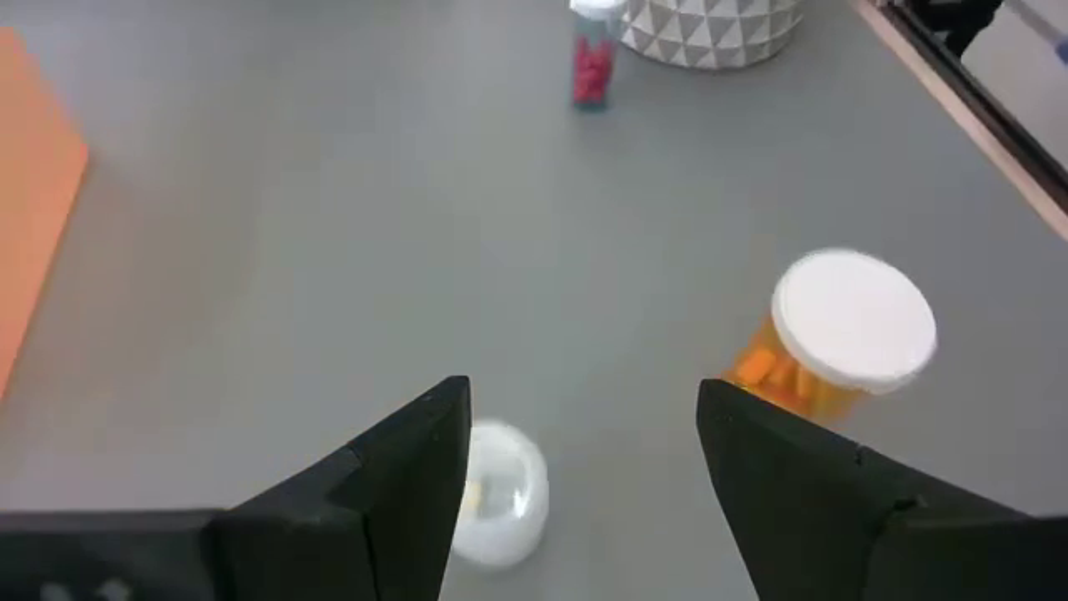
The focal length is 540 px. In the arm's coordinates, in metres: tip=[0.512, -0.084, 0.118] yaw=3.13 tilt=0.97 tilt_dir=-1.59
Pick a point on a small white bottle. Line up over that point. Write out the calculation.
Small white bottle: at (498, 489)
Spot straight below the gripper: (565, 523)
Gap right in the picture ≈ -0.020 m
Gap up in the picture ≈ -0.007 m (measured parallel to the ground, though from here the point appears above the landing spot)
Picture right, in the arm's axes = (cos(yaw), sin(yaw)) = (cos(3.13), sin(3.13)) = (-1.000, 0.012)
Picture up, in the arm's axes = (-sin(yaw), cos(yaw)) = (-0.012, -1.000)
Move = gap right * picture right + gap up * picture up = -0.020 * (-1.000, 0.012) + (-0.007) * (-0.012, -1.000) = (0.020, 0.007) m
Target = tip + move = (0.512, -0.084) + (0.020, 0.007) = (0.532, -0.077) m
Distance to move = sqrt(0.020^2 + 0.007^2) = 0.021 m
Lined up to begin with (within 0.02 m)? 0.021 >= 0.02, so no
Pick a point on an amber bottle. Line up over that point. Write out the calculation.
Amber bottle: at (836, 341)
Spot straight below the gripper: (565, 523)
Gap right in the picture ≈ 0.077 m
Gap up in the picture ≈ 0.035 m
Picture right, in the arm's axes = (cos(yaw), sin(yaw)) = (cos(3.13), sin(3.13)) = (-1.000, 0.012)
Picture up, in the arm's axes = (-sin(yaw), cos(yaw)) = (-0.012, -1.000)
Move = gap right * picture right + gap up * picture up = 0.077 * (-1.000, 0.012) + 0.035 * (-0.012, -1.000) = (-0.077, -0.034) m
Target = tip + move = (0.512, -0.084) + (-0.077, -0.034) = (0.435, -0.118) m
Distance to move = sqrt((-0.077)^2 + (-0.034)^2) = 0.084 m
Lined up to begin with (within 0.02 m)? 0.084 >= 0.02, so no
